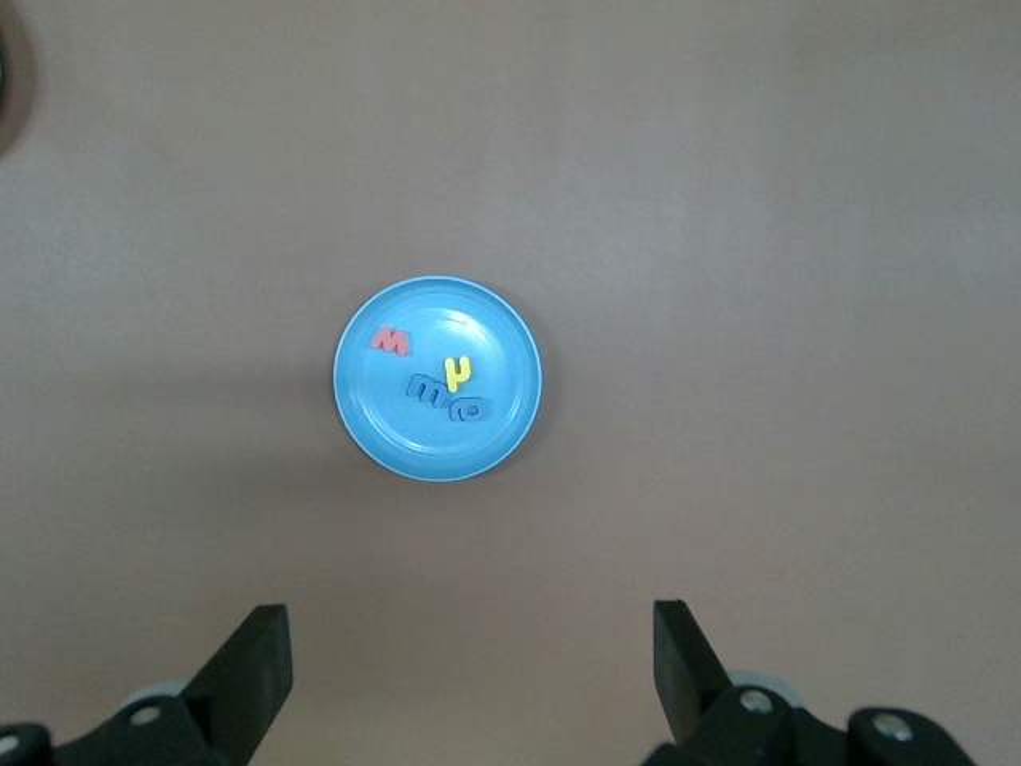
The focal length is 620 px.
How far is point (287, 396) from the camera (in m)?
0.61
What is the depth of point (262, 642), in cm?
13.2
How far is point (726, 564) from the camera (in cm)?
64.5
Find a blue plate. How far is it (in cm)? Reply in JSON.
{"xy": [436, 377], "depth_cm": 60.7}
